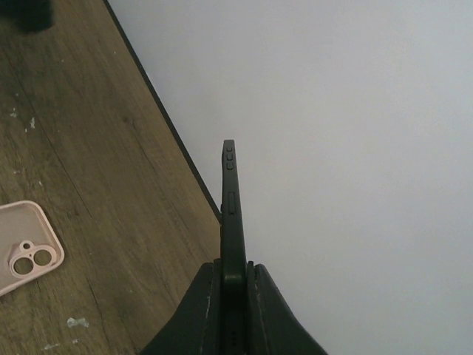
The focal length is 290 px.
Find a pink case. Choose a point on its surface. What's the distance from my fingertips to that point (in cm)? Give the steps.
Where the fingertips would meet: at (239, 281), depth: about 9.5 cm
Pink case: at (32, 251), depth: about 28.0 cm
Forward = object depth - fingertip depth = 28.0 - 9.5 = 18.5 cm
Right of the fingertips: about -20.0 cm
Down from the fingertips: about 3.8 cm
Straight-line distance = sqrt(forward^2 + right^2 + down^2) = sqrt(18.5^2 + (-20.0)^2 + 3.8^2) = 27.5 cm
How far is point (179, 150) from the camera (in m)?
0.542
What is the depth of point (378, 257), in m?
0.449
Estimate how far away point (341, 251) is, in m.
0.474
